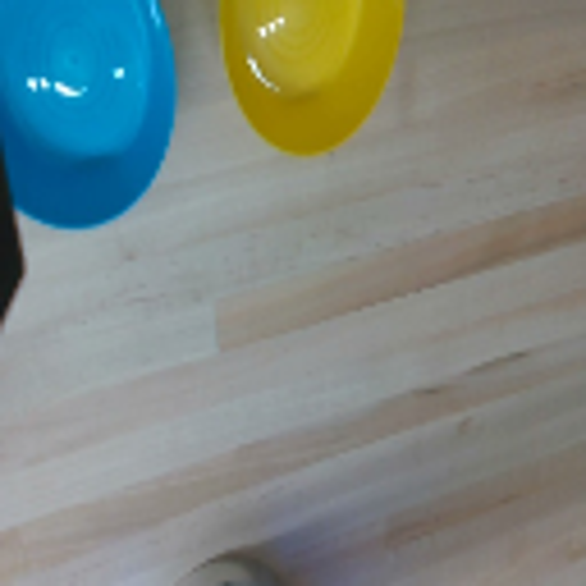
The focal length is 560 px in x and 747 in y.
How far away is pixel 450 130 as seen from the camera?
445mm

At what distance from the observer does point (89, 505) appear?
0.471m

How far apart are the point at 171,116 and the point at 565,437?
487 mm

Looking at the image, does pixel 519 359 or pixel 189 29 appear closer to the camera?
pixel 189 29

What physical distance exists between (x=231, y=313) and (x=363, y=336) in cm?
12.0

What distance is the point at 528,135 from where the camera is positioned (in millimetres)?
467

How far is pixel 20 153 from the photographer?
0.356 metres

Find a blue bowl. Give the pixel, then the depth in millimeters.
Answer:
(80,103), 364 millimeters

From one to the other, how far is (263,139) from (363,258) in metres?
0.135

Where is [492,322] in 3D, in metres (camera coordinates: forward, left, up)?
(0.524, -0.183, -0.022)

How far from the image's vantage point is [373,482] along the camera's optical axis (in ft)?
1.810

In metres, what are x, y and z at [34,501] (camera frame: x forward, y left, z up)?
(0.455, 0.207, -0.125)

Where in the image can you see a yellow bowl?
(309,70)

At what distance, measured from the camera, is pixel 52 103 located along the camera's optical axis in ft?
1.182

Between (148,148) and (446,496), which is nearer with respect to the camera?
(148,148)

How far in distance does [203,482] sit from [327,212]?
208 millimetres

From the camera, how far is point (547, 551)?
664 millimetres

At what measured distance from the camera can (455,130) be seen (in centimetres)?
44.6
